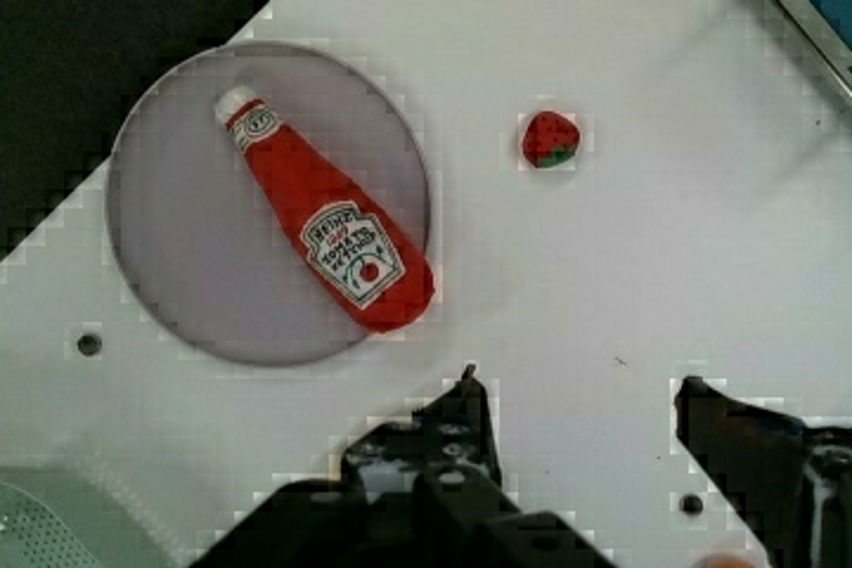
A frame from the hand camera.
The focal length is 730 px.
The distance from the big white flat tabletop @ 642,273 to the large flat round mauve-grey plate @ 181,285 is 0.346 meters.
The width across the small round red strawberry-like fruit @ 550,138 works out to 0.038 meters.
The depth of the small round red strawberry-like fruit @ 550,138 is 0.552 meters.
